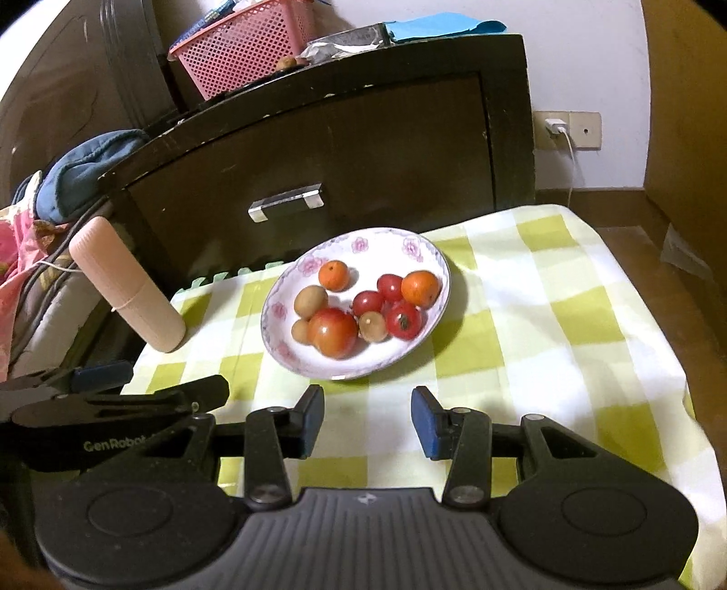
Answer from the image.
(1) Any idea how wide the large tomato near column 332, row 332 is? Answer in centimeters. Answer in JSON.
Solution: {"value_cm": 4.5}
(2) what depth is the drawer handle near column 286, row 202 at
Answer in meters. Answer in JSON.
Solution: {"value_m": 0.355}
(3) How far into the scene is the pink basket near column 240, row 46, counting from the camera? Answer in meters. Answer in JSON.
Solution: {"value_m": 0.402}
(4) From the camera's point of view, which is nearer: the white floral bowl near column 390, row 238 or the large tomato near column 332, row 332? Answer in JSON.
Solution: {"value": "large tomato"}
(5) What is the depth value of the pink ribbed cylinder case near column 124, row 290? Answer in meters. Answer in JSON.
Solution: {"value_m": 0.308}
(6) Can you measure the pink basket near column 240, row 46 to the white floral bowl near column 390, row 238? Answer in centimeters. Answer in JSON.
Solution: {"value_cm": 44.2}
